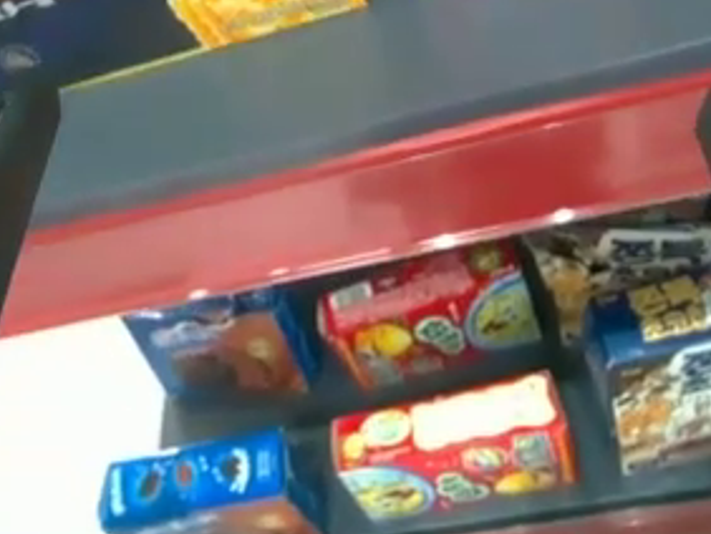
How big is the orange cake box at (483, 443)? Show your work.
Real size ≈ 15.2 cm
Edge pixels: (340, 476), (566, 425)
Size in the image = √((566 - 340)² + (476 - 425)²) = 232 px
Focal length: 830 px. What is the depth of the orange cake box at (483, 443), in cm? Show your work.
Distance = focal length × real size / size in the image = 830 × 15.2 / 232 = 54.4 cm
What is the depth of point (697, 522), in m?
0.551
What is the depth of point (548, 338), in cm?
64.5
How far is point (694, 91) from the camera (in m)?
0.261
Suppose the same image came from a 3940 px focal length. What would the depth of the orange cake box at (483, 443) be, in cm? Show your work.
Distance = focal length × real size / size in the image = 3940 × 15.2 / 232 = 258.1 cm
